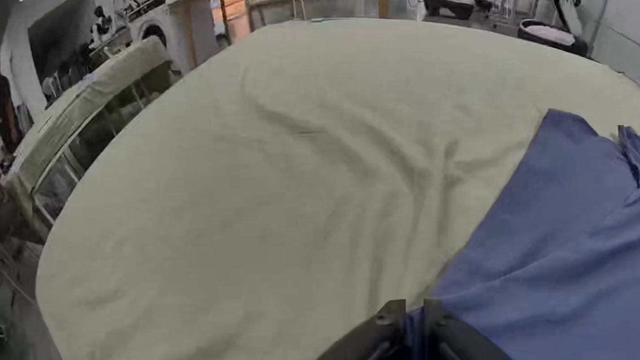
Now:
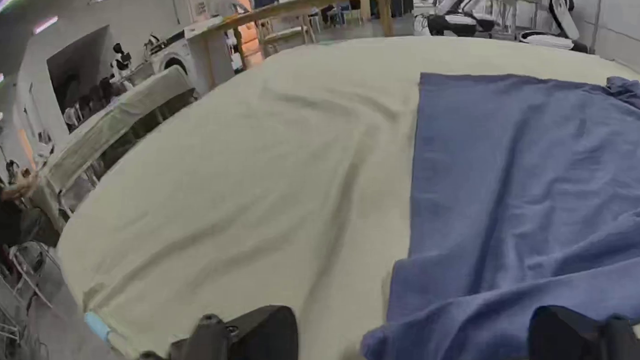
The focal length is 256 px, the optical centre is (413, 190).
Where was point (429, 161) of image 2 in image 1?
[463, 269]
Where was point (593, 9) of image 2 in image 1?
[598, 6]
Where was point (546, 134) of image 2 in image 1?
[580, 219]
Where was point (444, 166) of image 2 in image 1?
[480, 278]
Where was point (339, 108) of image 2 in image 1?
[340, 148]
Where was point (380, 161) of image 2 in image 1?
[405, 264]
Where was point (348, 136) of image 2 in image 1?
[358, 211]
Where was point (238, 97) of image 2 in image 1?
[213, 98]
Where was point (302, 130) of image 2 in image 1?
[296, 186]
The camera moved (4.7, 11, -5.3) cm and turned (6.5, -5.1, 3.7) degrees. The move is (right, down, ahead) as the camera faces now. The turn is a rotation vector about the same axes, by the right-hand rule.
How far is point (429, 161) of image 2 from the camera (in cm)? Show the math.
Match in image 1: (463, 269)
Lens distortion: small
With the camera's turn undone = (463, 269) rotated by (-6.5, 5.1, -3.7) degrees = (496, 300)
Shift in y = 300 - 161 = 139 px
Pixels from centre = 300 - 190 = 110 px
Depth = (focal length * move down - pixels from centre * move ahead) / shift = (256 * 11 - 110 * (-5.3)) / 139 = (2816 - (-583)) / 139 = 3399 / 139 = 24.5 cm
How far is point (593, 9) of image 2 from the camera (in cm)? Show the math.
Match in image 1: (598, 6)
Lens distortion: too large to triangulate
Estimated depth: about 223.0 cm
